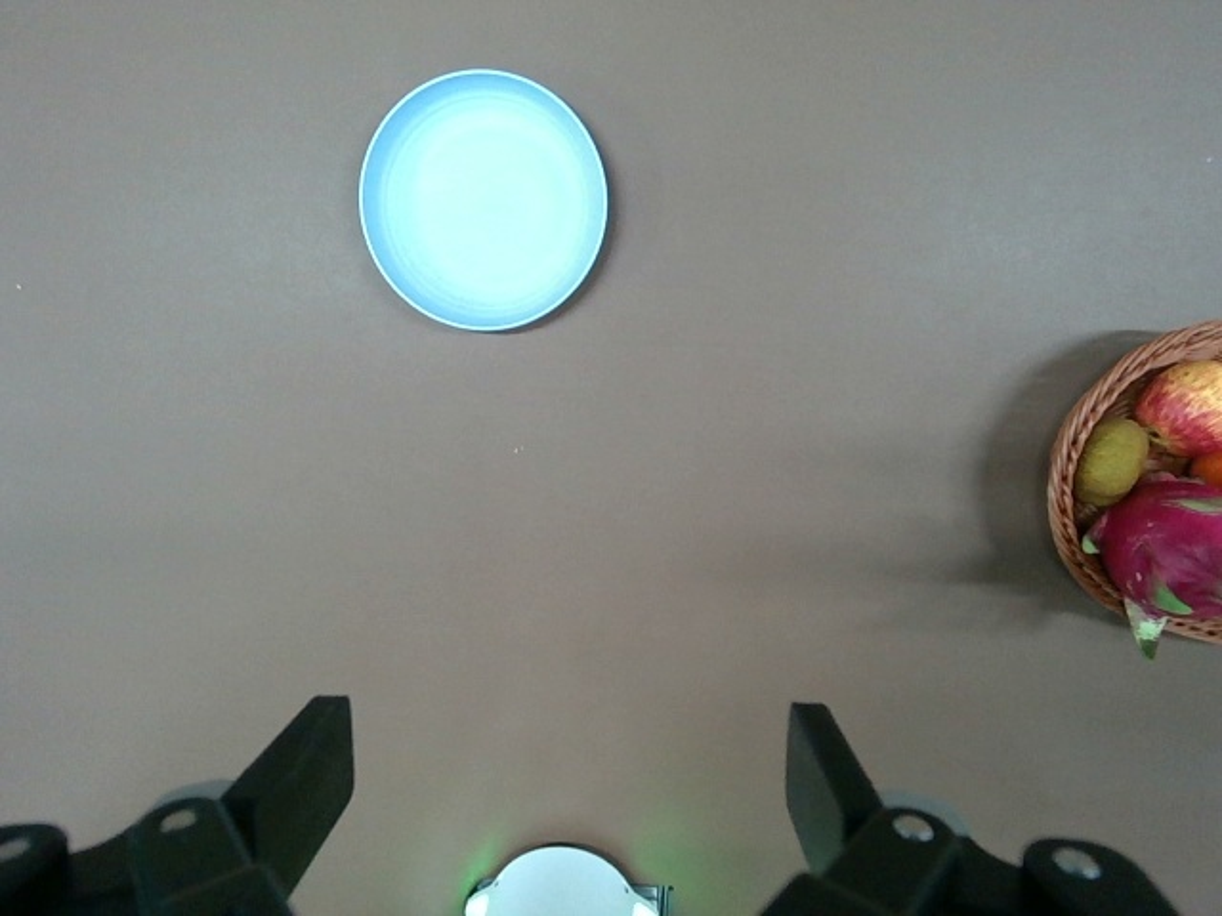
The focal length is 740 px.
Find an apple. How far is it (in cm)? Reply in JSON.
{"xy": [1188, 405], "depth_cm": 53.7}
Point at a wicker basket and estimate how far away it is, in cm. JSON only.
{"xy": [1089, 409], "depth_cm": 55.5}
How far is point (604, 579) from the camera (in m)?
0.661
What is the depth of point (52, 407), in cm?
64.9
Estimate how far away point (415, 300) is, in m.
0.599
